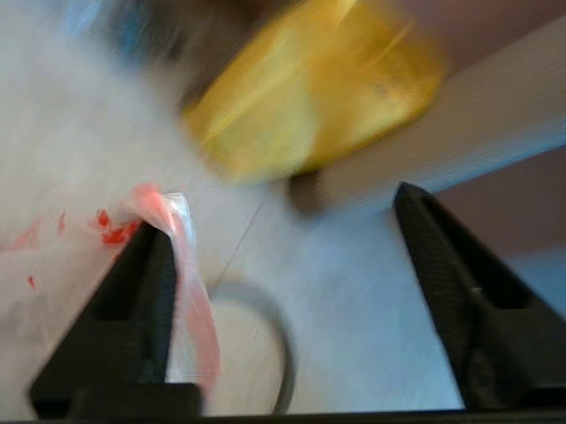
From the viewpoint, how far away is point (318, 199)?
0.735 meters

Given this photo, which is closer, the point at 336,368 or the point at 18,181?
the point at 18,181

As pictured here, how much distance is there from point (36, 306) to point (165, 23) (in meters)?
0.517

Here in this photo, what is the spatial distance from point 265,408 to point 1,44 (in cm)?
72.6

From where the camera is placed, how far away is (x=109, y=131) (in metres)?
0.606

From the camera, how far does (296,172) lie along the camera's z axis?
0.770 meters

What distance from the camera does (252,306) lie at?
0.699m

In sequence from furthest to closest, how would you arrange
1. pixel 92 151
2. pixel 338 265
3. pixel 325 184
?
pixel 338 265 → pixel 325 184 → pixel 92 151

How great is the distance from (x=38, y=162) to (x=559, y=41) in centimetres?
67.6

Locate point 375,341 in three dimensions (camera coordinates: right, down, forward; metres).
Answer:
(0.215, 0.306, 0.903)

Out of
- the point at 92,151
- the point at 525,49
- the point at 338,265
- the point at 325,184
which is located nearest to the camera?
the point at 525,49

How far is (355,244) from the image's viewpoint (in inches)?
38.58

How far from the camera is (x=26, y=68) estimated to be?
55.2 cm

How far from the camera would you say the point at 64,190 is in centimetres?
53.1

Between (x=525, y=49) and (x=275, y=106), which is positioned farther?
(x=275, y=106)

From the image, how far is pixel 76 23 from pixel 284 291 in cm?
59.4

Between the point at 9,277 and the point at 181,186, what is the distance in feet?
0.988

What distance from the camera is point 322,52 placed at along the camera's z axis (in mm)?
486

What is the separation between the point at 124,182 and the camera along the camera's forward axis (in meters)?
0.597

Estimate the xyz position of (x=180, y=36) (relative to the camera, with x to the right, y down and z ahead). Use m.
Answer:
(-0.192, -0.324, 0.686)

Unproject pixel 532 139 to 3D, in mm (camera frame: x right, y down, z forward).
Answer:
(301, -88, 476)

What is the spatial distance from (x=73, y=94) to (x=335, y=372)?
2.352 feet

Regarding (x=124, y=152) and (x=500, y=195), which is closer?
(x=124, y=152)
